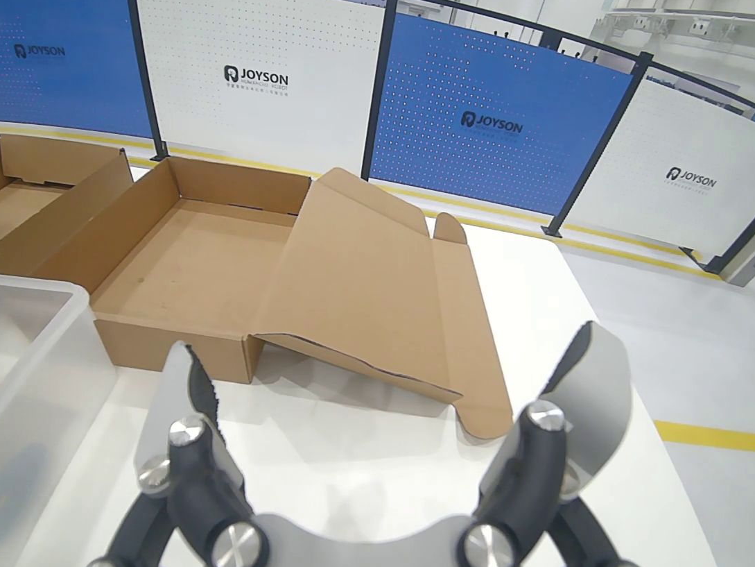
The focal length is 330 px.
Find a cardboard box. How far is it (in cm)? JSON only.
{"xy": [205, 255], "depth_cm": 42.8}
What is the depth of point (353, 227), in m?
0.445
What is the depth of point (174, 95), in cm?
209.9
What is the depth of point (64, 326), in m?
0.215
